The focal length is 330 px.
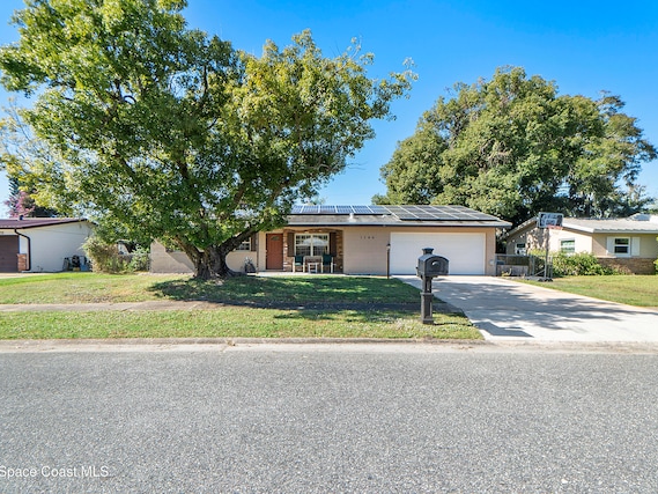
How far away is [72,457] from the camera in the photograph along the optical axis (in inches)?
98.6

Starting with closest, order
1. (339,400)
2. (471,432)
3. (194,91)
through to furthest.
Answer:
1. (471,432)
2. (339,400)
3. (194,91)

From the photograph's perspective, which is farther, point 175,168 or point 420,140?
point 420,140

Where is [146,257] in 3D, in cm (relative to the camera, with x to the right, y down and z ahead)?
(-954, 54, 1708)

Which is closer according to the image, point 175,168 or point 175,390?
point 175,390

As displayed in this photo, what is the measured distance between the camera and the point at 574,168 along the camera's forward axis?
24.2 metres

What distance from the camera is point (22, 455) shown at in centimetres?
251

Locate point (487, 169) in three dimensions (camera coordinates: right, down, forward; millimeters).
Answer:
(11671, -5719, 24782)

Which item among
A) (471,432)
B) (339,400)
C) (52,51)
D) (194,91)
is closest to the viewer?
(471,432)

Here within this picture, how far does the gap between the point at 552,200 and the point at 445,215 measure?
1351 cm

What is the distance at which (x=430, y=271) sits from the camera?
6470 mm

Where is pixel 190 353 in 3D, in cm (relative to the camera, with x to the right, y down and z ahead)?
(-215, 164, 508)

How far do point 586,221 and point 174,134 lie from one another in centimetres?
2217

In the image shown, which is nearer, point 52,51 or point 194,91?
point 52,51

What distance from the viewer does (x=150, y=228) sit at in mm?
8680

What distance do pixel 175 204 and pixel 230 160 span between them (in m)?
1.83

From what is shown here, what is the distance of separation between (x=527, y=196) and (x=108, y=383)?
27.7 m

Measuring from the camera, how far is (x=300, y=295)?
9654 mm

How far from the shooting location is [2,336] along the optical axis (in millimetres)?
5725

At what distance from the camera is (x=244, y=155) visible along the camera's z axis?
28.7 ft

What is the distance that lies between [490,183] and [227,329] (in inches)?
854

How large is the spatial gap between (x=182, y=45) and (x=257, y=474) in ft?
31.6

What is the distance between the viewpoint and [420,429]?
2.96 metres
